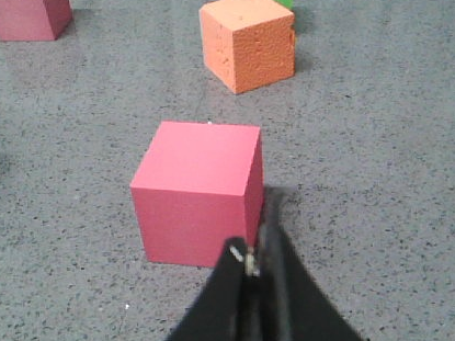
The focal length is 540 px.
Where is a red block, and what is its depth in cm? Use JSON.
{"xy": [196, 185], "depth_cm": 28.2}
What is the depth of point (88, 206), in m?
0.360
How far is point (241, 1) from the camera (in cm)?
47.3
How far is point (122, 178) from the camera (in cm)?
38.1
